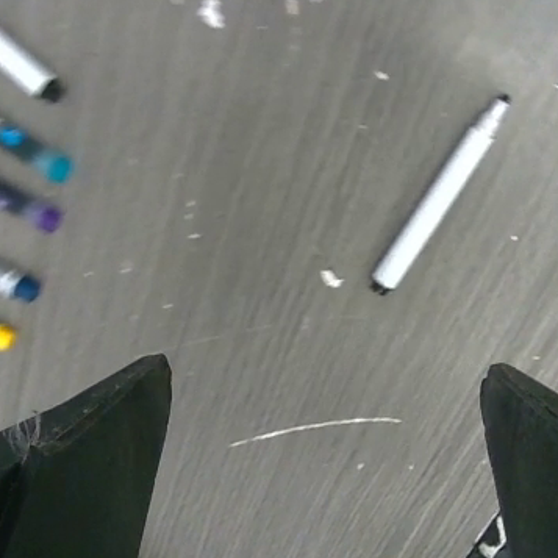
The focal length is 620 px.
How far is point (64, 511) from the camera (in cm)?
9.3
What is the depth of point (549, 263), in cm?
23.4
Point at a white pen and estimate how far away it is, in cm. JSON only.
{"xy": [479, 136], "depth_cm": 21.5}
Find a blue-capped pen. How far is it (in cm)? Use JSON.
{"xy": [52, 163], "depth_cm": 23.3}
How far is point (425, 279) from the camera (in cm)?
24.2
